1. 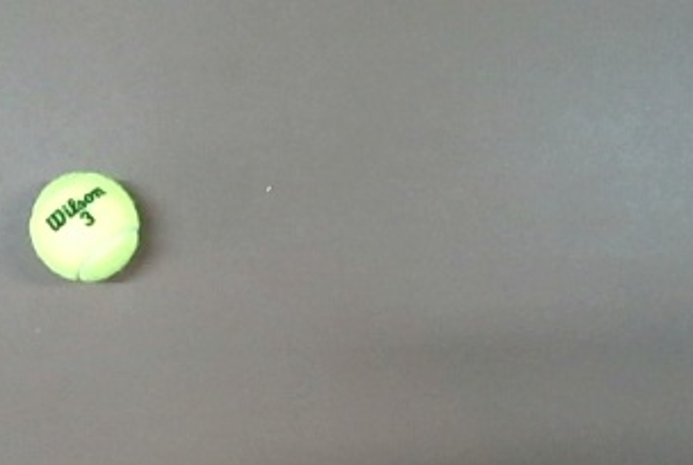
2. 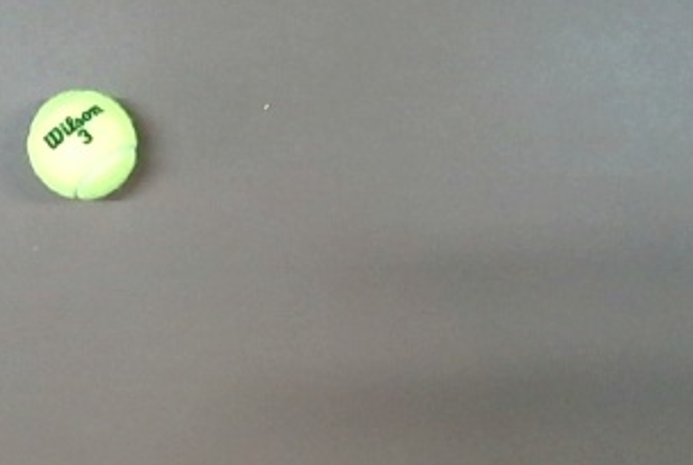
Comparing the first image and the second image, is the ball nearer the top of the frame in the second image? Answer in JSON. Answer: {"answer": "yes"}
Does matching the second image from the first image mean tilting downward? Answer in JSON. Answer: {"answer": "yes"}
